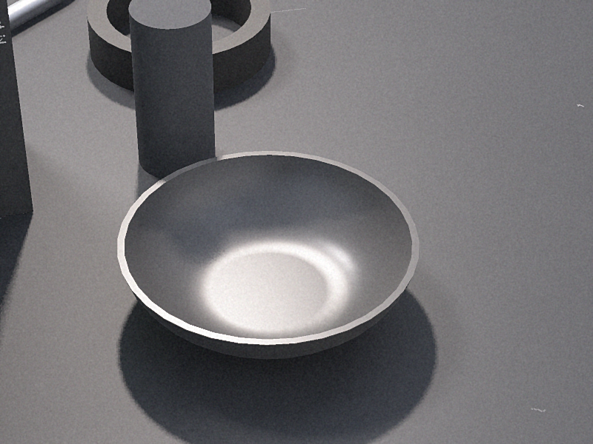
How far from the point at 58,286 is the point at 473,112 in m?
0.23

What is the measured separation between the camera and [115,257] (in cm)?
68.2

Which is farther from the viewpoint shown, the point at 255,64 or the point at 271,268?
the point at 255,64

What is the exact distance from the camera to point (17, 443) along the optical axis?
0.59m

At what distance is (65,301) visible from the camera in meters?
0.66

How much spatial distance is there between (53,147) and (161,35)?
103mm

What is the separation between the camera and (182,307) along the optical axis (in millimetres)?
648

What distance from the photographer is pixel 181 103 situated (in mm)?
699

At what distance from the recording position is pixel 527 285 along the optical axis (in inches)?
26.41

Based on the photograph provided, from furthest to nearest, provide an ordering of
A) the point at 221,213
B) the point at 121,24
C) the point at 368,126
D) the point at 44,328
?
the point at 121,24 → the point at 368,126 → the point at 221,213 → the point at 44,328

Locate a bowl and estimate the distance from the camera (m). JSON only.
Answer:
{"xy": [267, 253], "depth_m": 0.679}

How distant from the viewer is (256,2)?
0.81 metres

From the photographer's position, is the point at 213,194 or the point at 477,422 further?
the point at 213,194

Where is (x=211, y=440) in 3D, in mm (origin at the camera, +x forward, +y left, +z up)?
(597, 33, -86)

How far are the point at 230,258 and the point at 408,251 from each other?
8.2 centimetres

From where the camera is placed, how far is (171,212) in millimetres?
676

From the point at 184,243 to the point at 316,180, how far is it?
6.6cm

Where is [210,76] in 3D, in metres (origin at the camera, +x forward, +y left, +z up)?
(0.704, 0.040, 0.067)
